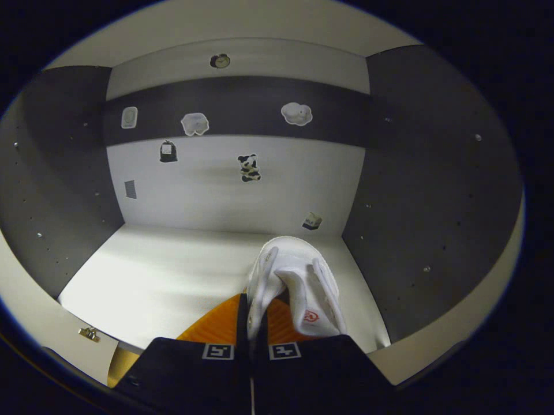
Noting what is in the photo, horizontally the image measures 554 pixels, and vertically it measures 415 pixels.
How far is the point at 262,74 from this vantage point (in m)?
0.222

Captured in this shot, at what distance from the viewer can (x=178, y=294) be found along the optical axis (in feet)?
0.673

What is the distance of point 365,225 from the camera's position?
0.293 metres

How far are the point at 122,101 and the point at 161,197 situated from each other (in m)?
0.247

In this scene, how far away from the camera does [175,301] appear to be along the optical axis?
7.58 inches

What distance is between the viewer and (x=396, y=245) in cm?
20.6

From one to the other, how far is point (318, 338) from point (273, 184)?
0.280m

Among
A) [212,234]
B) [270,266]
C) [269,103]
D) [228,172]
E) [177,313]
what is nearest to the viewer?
[270,266]

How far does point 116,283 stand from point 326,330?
0.302 metres

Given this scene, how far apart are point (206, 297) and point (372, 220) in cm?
28.3

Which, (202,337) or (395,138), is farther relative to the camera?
(395,138)

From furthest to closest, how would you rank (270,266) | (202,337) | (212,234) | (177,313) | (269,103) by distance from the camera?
(212,234)
(269,103)
(177,313)
(270,266)
(202,337)

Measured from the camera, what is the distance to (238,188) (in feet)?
1.051

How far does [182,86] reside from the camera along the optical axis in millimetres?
214

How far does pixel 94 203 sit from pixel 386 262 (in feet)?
1.672

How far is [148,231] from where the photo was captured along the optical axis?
1.060ft

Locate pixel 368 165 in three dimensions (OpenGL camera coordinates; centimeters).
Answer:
(16.1, 8.2, -28.7)

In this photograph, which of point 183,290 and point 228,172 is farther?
point 228,172

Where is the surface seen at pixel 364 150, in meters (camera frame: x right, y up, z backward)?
(0.161, 0.115, -0.295)

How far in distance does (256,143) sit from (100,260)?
378mm

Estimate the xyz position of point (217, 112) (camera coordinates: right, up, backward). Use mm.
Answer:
(-89, 175, -249)

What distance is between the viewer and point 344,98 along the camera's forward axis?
249 mm

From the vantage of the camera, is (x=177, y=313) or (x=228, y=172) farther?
(x=228, y=172)
